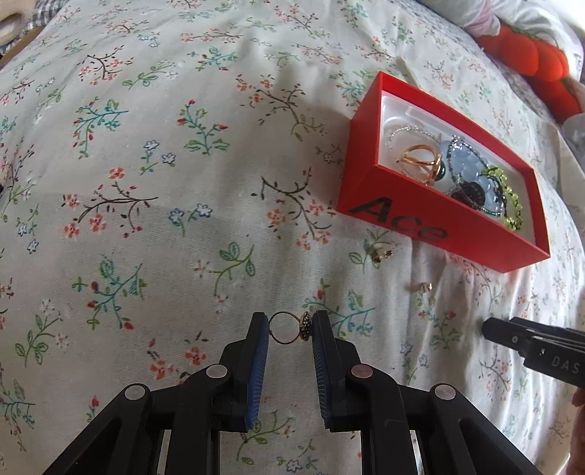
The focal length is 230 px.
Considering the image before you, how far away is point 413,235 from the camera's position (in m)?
0.18

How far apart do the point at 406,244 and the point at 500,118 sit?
378mm

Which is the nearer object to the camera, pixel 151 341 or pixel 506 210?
pixel 151 341

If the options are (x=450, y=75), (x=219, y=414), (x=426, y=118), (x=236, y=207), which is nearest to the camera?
(x=219, y=414)

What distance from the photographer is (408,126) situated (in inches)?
6.74

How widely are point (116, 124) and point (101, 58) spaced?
106 millimetres

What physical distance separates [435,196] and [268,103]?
13.5 cm

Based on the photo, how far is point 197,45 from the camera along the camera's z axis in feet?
0.60

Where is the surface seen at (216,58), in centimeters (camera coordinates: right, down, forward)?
(-6.7, -16.3, 18.2)

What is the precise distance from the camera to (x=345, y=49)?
26.2cm

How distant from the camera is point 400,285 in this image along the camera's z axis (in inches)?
6.64

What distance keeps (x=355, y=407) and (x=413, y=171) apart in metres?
0.14

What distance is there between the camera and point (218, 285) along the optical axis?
13.7 centimetres

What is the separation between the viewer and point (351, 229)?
6.74 inches

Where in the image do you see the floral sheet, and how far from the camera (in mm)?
[183,183], 145 mm

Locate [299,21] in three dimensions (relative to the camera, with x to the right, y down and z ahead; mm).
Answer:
(8, -294, 257)

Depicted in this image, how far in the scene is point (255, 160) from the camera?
16.2 centimetres

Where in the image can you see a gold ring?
(285, 327)

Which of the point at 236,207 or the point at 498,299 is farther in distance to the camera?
the point at 498,299
